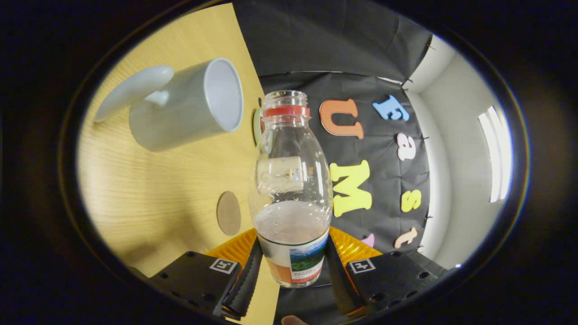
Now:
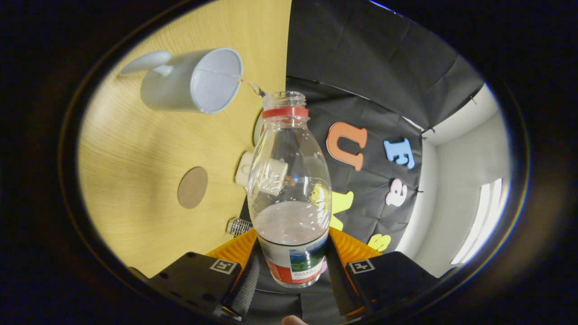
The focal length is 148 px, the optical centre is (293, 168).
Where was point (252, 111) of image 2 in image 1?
[244, 120]
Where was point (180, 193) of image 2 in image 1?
[221, 223]
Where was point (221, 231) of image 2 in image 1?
hidden
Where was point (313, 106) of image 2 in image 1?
hidden
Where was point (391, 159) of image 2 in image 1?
[386, 117]
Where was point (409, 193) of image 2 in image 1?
[417, 143]
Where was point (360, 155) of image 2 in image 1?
[357, 124]
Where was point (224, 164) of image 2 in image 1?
[245, 179]
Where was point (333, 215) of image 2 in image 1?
[357, 189]
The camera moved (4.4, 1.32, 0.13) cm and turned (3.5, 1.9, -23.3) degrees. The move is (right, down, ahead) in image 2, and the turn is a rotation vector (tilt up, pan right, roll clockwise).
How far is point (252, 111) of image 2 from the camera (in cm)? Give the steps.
Match in image 1: (244, 120)
Lens distortion: too large to triangulate
Estimated depth ≈ 47.8 cm
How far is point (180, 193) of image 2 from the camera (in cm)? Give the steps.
Match in image 1: (221, 223)
Lens distortion: too large to triangulate
Estimated depth ≈ 23.0 cm
